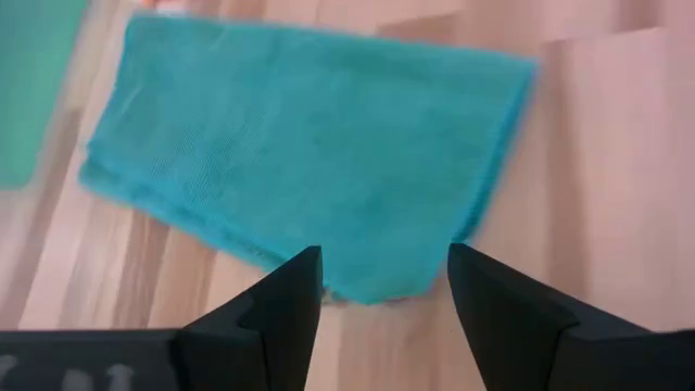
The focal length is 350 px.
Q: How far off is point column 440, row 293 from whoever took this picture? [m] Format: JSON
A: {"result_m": 0.167}
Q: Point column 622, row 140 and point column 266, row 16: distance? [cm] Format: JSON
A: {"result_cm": 23.5}
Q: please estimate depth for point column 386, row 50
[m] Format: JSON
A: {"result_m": 0.210}
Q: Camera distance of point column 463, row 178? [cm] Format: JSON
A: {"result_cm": 17.4}
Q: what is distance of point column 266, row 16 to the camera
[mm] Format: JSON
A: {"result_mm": 256}
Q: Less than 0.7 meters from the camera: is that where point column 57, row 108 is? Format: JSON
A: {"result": true}
